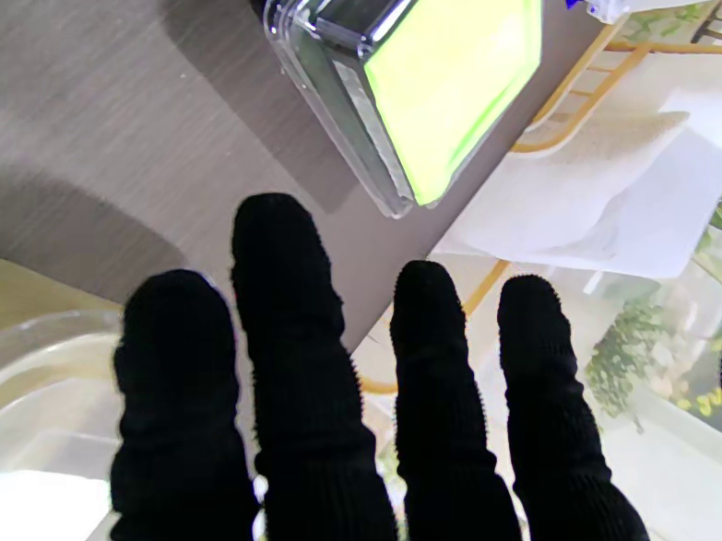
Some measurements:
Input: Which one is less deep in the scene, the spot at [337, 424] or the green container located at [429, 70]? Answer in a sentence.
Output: Comparing the spot at [337, 424] with the green container located at [429, 70], the nearer to the camera is the spot at [337, 424].
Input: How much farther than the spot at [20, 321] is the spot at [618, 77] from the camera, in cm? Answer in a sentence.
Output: The distance from the camera to the spot at [618, 77] exceeds that to the spot at [20, 321] by 35.6 centimeters.
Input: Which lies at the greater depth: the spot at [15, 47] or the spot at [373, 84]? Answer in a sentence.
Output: For the spot at [15, 47] versus the spot at [373, 84], the deeper object is the spot at [373, 84].
